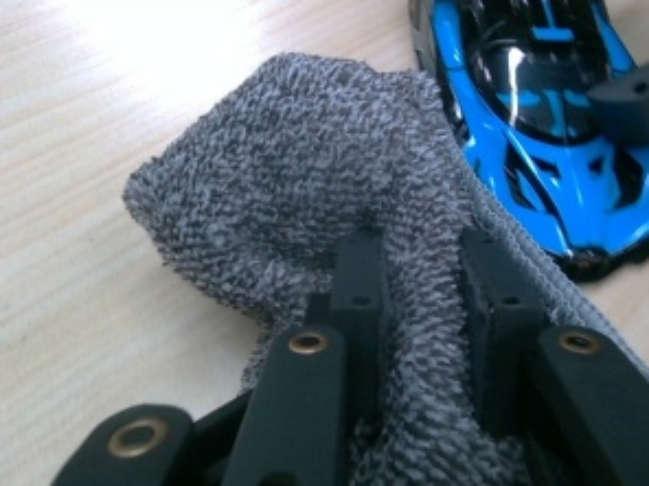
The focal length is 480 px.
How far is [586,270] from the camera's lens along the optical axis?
0.380 ft

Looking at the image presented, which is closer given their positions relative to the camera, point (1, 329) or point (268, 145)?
point (268, 145)

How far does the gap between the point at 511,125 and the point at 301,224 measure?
72 mm

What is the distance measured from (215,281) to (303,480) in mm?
53

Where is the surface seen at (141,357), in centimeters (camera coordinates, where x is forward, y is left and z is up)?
(12.1, 4.4, -2.8)

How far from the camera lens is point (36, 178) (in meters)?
0.151

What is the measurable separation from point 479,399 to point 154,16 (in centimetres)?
18.9

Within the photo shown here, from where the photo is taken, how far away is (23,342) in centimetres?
12.4

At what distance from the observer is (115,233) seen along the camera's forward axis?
0.459 ft

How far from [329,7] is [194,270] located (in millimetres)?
145

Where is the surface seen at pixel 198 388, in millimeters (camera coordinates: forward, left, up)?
(117, 30, -35)

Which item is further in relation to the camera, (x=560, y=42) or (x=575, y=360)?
(x=560, y=42)

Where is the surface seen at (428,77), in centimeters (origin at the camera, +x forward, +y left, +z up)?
(9.9, -2.2, 3.5)

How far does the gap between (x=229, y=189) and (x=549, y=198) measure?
0.081 meters

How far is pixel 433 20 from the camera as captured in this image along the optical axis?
0.154 m

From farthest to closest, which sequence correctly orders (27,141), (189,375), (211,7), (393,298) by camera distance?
1. (211,7)
2. (27,141)
3. (189,375)
4. (393,298)

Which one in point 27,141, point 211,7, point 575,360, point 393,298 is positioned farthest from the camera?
point 211,7

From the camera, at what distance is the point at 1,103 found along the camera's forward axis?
0.168 meters

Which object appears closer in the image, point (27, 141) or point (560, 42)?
point (560, 42)

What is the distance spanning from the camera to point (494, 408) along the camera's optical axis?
6.8 centimetres

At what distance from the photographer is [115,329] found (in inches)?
4.93

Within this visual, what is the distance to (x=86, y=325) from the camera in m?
0.126
